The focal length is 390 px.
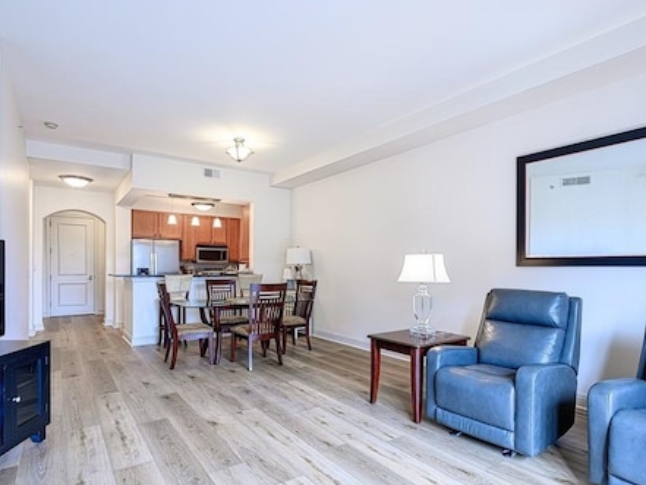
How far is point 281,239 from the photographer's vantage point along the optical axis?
6820mm

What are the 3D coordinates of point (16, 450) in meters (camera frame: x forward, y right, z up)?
(2.21, -1.89, -1.28)

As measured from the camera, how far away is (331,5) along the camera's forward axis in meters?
2.44

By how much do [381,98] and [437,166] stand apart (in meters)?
1.05

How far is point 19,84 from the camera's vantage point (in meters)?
3.32

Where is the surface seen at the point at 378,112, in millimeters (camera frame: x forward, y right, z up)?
(4075, 550, 1305)

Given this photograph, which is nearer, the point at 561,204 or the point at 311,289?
the point at 561,204

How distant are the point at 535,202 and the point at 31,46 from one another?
4.13 metres

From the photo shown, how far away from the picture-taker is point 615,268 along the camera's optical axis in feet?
9.84

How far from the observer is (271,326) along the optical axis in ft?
14.5

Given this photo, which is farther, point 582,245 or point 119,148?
point 119,148

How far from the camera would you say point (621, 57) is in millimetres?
2715

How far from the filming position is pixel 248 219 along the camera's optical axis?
6.83 metres

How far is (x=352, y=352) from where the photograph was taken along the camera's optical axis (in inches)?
198

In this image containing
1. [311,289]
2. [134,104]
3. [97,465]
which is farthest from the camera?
[311,289]

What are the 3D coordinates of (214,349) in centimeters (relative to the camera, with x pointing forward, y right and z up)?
(435, -126, -124)

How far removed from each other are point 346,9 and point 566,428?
2.93 meters

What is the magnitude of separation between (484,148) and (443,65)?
1097 millimetres

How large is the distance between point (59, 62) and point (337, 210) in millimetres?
3709

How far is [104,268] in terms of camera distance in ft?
27.6

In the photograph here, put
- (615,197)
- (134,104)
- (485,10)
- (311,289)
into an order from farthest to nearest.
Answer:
(311,289), (134,104), (615,197), (485,10)

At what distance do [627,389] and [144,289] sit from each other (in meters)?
5.30
